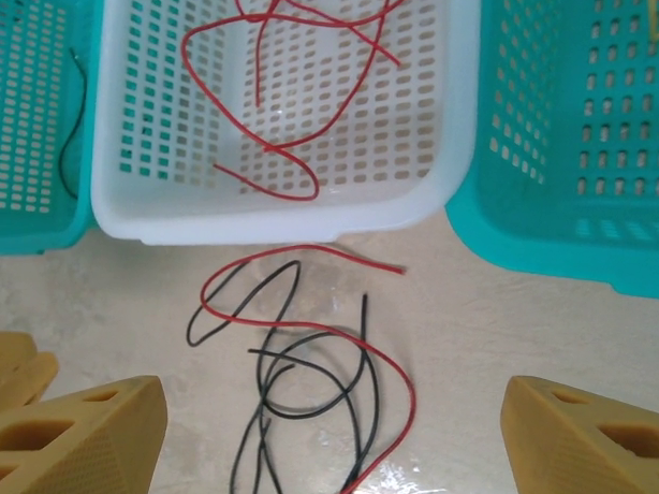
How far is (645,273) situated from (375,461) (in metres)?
0.216

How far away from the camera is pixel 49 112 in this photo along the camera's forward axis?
498mm

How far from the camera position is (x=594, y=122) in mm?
237

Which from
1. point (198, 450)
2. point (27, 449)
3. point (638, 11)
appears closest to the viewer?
point (27, 449)

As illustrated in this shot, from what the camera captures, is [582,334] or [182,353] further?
[182,353]

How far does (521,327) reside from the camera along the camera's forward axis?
0.824 ft

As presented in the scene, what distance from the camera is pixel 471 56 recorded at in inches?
6.57

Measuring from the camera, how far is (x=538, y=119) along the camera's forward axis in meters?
0.226

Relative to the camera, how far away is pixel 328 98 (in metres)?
0.321

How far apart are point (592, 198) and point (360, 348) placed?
6.84 inches

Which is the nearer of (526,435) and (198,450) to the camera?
(526,435)

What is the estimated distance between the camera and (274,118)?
34.7cm

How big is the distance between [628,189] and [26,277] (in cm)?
63.8

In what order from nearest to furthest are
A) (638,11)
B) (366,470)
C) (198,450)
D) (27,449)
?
(27,449) → (638,11) → (366,470) → (198,450)

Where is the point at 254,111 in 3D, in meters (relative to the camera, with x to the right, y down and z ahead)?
(-0.064, -0.116, 0.359)

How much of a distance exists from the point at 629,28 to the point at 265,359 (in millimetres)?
323

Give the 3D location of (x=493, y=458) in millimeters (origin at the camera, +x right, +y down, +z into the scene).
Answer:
(99, 127, 254)

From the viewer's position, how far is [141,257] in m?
0.429

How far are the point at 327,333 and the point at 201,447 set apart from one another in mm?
167

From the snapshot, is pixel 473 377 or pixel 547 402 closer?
pixel 547 402

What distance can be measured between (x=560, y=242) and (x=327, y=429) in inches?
8.83

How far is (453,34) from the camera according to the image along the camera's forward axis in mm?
172

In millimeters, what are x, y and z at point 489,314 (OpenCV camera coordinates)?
(99, 41, 261)
